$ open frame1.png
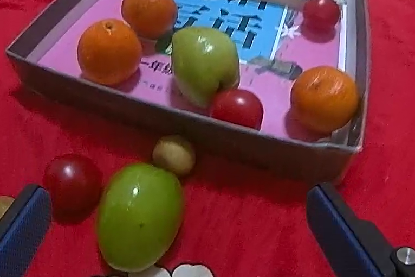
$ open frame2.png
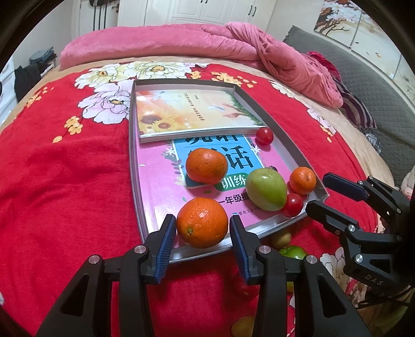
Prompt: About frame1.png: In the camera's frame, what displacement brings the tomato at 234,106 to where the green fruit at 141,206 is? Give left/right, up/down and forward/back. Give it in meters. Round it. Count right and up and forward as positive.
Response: [-0.04, -0.04, -0.03]

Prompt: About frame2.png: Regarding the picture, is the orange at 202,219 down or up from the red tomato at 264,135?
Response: down

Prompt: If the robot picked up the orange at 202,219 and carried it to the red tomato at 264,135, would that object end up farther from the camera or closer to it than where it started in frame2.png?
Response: farther

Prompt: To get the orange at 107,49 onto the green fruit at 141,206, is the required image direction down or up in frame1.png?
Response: down

